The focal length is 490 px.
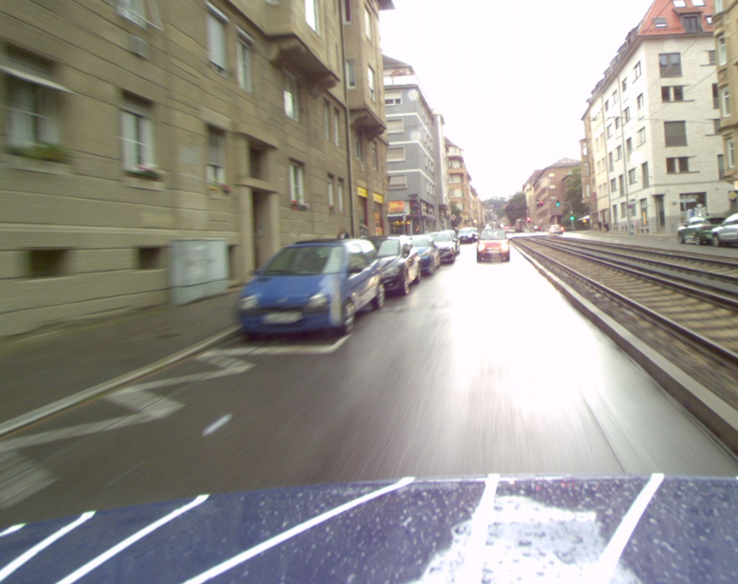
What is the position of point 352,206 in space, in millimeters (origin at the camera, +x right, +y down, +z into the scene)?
(-502, -4168, 24101)

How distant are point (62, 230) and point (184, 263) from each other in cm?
241

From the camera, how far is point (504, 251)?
73.3 feet

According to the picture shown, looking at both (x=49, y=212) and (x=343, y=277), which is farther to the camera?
(x=49, y=212)

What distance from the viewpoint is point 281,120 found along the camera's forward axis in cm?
1655

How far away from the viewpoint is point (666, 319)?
743 cm

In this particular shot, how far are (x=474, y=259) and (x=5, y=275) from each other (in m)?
18.5

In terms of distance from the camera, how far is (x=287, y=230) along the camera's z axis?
16.9 m

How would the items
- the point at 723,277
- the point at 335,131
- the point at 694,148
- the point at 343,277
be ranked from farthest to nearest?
the point at 694,148, the point at 335,131, the point at 723,277, the point at 343,277

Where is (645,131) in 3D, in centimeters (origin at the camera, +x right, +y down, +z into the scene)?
(2800, -1605, 4257)

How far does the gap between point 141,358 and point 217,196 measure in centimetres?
645

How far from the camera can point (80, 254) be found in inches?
370

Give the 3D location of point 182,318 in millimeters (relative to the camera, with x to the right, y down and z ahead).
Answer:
(-3263, 423, 10526)

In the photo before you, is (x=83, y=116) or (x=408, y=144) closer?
(x=83, y=116)

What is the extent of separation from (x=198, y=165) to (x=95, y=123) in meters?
2.80

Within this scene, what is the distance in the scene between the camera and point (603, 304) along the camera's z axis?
358 inches

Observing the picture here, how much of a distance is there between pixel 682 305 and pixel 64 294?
10.6m

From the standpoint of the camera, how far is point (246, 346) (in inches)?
313

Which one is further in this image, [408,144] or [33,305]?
[408,144]

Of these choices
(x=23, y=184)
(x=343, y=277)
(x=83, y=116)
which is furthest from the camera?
(x=83, y=116)

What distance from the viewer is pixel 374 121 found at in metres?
26.1

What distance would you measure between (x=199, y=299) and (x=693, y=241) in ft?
84.0

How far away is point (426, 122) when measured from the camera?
51461 mm
